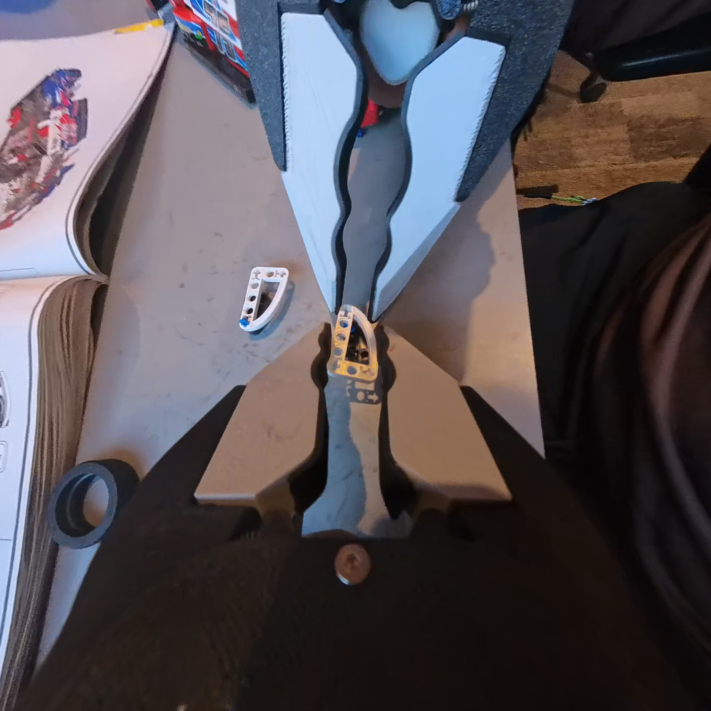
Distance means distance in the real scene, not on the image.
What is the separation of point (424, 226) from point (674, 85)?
4.956ft

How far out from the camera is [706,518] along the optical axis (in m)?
0.150

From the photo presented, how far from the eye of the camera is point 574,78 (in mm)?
997

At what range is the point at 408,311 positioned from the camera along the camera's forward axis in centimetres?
17.1

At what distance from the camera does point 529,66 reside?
8.6cm

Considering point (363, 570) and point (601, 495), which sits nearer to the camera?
point (363, 570)

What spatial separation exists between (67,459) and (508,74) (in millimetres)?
271

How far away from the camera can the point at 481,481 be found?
0.067m

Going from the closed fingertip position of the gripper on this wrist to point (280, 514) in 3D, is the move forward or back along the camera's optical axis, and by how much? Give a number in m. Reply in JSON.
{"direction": "back", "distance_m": 0.092}

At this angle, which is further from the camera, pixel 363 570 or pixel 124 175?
pixel 124 175

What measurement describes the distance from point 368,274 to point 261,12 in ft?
0.367

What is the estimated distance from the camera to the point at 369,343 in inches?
5.75

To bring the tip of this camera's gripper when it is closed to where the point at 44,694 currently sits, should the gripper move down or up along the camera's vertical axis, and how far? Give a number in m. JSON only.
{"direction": "down", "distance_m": 0.061}

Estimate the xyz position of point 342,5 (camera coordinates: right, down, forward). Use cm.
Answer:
(-0.4, -10.6, 9.0)

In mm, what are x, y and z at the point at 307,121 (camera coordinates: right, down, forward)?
(-16, -80, 102)

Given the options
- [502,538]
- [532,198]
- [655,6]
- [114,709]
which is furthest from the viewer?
[532,198]

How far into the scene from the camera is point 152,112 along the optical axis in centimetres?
24.4

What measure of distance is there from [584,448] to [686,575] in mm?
79

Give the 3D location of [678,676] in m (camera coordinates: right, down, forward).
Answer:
(0.198, 0.197, 0.183)

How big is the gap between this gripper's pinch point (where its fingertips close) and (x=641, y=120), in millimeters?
1381

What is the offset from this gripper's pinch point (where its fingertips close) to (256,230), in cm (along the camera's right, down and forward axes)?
(-6.6, -6.9, 4.8)

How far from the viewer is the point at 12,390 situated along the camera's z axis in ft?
0.538

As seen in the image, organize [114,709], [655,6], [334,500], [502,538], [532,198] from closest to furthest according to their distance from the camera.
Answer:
[114,709], [502,538], [334,500], [655,6], [532,198]

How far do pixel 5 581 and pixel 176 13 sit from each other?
0.388 meters

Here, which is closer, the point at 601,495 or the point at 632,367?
the point at 632,367

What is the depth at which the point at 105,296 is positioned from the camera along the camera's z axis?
0.205 meters

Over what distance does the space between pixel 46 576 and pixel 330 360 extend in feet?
0.636
